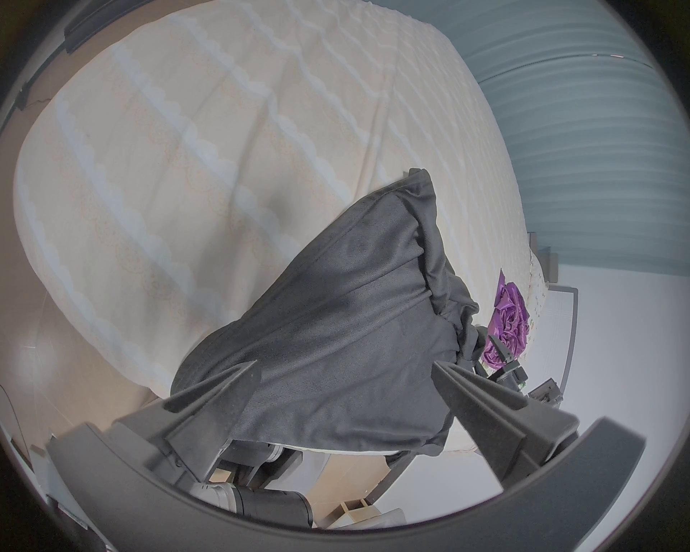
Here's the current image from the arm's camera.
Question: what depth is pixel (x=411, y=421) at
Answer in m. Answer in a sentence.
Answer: The depth of pixel (x=411, y=421) is 0.266 m.

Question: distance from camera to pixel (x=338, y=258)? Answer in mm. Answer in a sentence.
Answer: Pixel (x=338, y=258) has a depth from the camera of 170 mm.

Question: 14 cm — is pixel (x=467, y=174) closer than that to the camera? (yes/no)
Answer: No

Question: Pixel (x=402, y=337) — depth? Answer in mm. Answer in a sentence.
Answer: The z-distance from the camera to pixel (x=402, y=337) is 228 mm.

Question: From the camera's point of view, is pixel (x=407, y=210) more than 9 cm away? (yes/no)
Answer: Yes

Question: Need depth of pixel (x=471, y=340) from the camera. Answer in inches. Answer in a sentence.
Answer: The distance between the lens and pixel (x=471, y=340) is 12.6 in.

